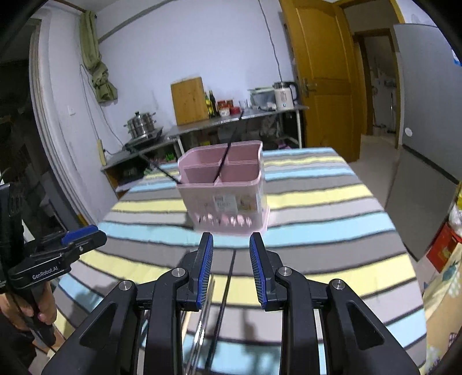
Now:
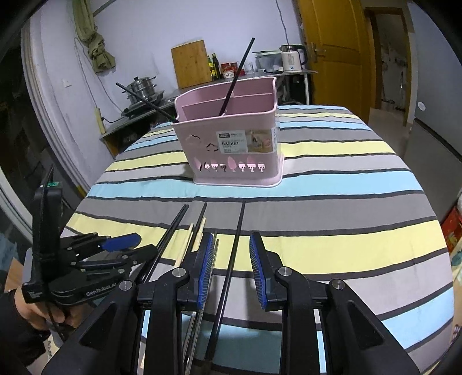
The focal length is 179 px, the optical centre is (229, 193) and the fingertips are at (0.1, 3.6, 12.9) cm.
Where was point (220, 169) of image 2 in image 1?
[215, 223]
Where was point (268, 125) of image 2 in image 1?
[253, 192]
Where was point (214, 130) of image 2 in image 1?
[211, 194]
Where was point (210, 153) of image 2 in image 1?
[207, 210]
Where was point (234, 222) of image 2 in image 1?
[227, 266]
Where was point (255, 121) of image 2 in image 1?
[243, 189]
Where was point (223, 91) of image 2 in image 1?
[219, 155]
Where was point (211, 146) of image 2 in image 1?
[208, 205]
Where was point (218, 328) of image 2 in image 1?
[217, 344]
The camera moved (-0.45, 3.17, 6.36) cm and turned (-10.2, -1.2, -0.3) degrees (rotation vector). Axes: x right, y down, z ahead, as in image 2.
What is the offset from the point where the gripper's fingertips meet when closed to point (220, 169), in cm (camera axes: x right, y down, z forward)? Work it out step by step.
Match in image 1: (215, 223)
Lens distortion: small
With the camera's turn undone = (215, 223) rotated by (10.2, 1.2, 0.3) degrees = (219, 191)
Parallax in y = 191 - 169 = 22 px
Pixels from centre = 191 - 193 = -2 px
Depth = (focal length · move down - pixels from centre · move ahead) / parallax = (179 · 3.17 - (-2) · 6.36) / 22 = (567.43 - (-12.72)) / 22 = 580.15 / 22 = 26.4 cm
Right of the camera = (x - centre x) · depth / focal length = (220 - 229) · 26.4 / 179 = -1.3 cm
Down from the camera = (y - centre y) · depth / focal length = (169 - 193) · 26.4 / 179 = -3.5 cm
From the fingertips = (right, down, depth) - fingertips = (-1.3, -3.5, 26.4) - (0.1, 3.6, 12.9) = (-1.4, -7.1, 13.5) cm
Is that point where the fingertips would close? no
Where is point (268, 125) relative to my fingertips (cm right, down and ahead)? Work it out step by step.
Match in image 1: (253, 192)
Lens distortion: too large to triangulate
Estimated depth ≈ 19.2 cm
Right of the camera ≈ 4.5 cm
Down from the camera ≈ -7.9 cm
From the fingertips = (right, down, depth) - fingertips = (4.5, -7.9, 19.2) - (0.1, 3.6, 12.9) = (4.4, -11.5, 6.3) cm
Is that point where the fingertips would close? no
